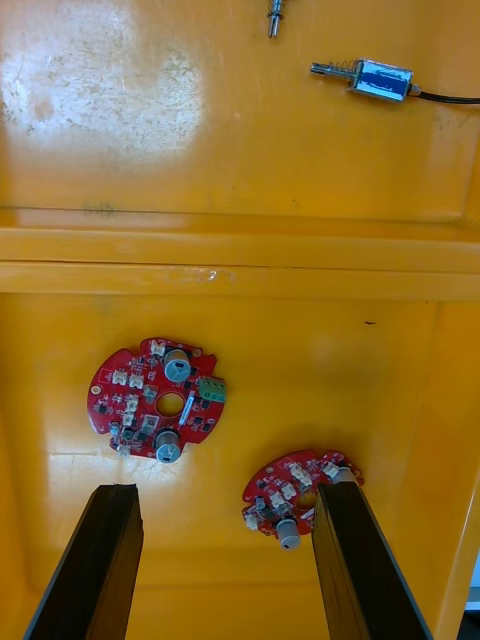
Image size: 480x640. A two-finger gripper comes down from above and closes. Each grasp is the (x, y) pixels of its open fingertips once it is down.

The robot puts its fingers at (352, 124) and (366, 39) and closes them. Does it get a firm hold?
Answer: Yes

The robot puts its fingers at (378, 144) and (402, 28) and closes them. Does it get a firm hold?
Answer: Yes

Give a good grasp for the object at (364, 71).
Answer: [[346, 116], [365, 43]]

